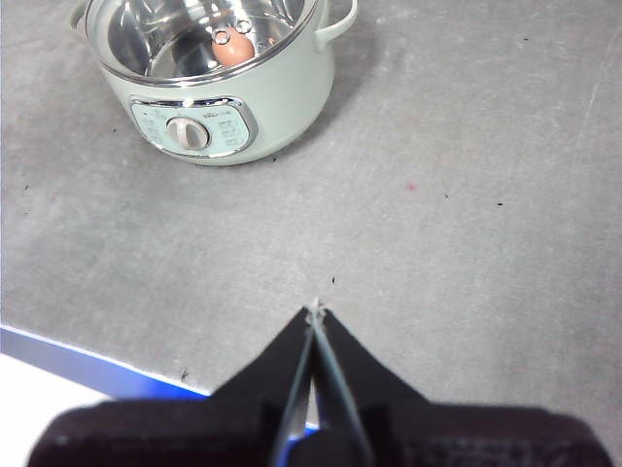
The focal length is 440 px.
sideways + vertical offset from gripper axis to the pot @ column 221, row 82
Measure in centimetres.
Left by 8.4cm, then up by 5.6cm.
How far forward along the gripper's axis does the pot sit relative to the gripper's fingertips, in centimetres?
About 29.4cm.
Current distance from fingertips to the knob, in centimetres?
About 33.3cm.
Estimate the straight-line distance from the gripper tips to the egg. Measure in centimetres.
About 43.7cm.
